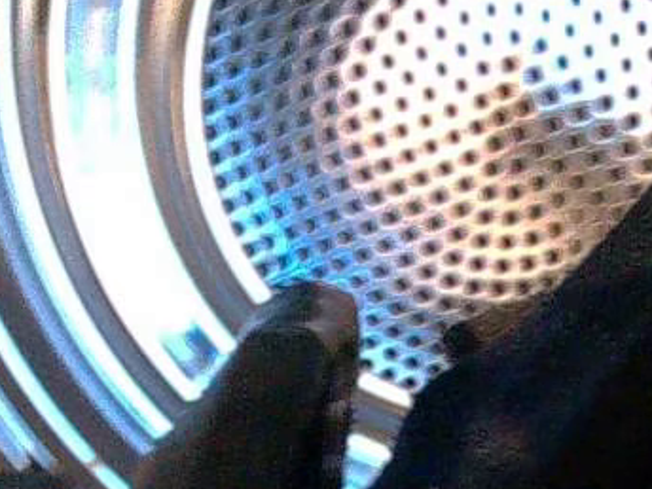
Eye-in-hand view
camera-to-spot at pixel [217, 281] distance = 442mm
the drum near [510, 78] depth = 388mm
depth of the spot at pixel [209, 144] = 436mm
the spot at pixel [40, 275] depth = 419mm
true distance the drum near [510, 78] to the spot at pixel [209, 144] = 167mm
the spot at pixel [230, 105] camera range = 431mm
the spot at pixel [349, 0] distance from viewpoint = 408mm
